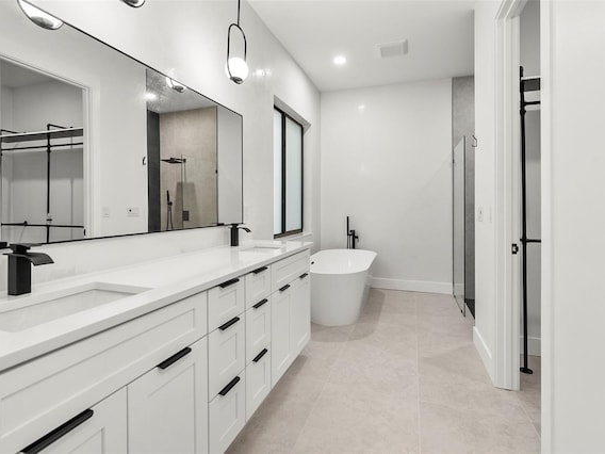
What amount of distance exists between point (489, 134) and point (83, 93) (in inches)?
91.7

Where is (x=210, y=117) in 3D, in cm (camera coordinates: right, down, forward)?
(-61, -73, 233)

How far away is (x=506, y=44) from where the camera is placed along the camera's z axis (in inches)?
82.8

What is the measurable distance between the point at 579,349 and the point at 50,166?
1.91 m

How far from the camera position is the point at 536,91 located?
97.9 inches

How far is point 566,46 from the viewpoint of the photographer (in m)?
1.11

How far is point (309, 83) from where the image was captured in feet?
14.6

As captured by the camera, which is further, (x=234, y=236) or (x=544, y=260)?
(x=234, y=236)

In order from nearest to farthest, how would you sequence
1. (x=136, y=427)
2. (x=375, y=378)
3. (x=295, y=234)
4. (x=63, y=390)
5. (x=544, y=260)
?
(x=63, y=390) < (x=136, y=427) < (x=544, y=260) < (x=375, y=378) < (x=295, y=234)

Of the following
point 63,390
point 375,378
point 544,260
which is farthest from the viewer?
point 375,378

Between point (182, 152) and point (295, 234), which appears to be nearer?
point (182, 152)

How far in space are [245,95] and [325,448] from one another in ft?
8.03

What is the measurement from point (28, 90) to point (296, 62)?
124 inches

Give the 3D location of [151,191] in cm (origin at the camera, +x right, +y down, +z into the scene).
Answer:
(-80, -19, 187)

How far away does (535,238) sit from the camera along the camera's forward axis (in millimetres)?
2663

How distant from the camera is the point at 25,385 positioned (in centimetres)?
68

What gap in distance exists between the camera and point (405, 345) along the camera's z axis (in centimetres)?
287

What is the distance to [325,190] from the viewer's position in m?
5.04

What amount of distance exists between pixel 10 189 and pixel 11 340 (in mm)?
749

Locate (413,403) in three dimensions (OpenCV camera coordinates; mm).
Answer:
(648, 1026, 2037)

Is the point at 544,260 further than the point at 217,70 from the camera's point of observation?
No

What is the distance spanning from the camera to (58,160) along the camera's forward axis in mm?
1369

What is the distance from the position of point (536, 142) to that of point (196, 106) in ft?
8.03
